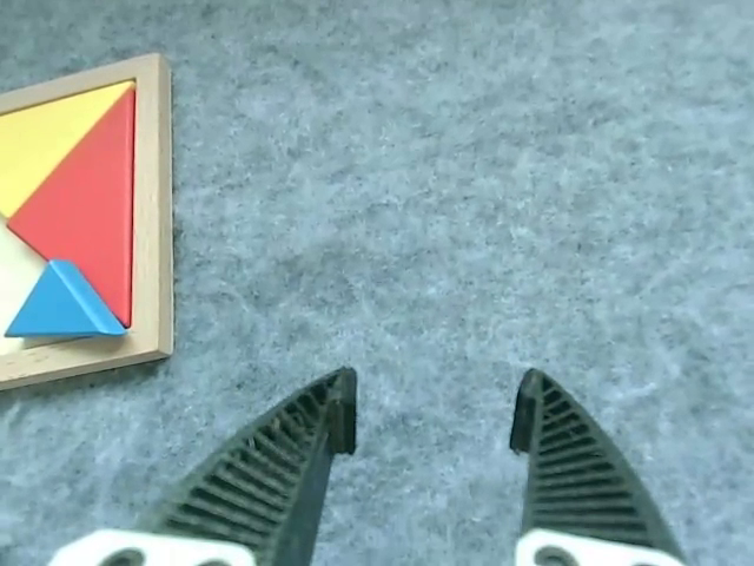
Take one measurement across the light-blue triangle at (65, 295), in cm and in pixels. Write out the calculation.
Physical size ~ 2.4 cm
Edges: (65, 261), (65, 336)
Size in the image = 336 - 261 = 75 px
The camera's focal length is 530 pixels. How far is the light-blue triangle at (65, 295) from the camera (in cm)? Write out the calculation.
Distance from the camera = focal length * physical size / size in the image = 530 * 2.4 / 75 = 17.0 cm
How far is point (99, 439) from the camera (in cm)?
16.5
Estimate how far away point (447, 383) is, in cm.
15.1
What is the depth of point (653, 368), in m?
0.143
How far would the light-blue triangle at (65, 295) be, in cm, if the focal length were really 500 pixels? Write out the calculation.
Distance from the camera = focal length * physical size / size in the image = 500 * 2.4 / 75 = 16.0 cm
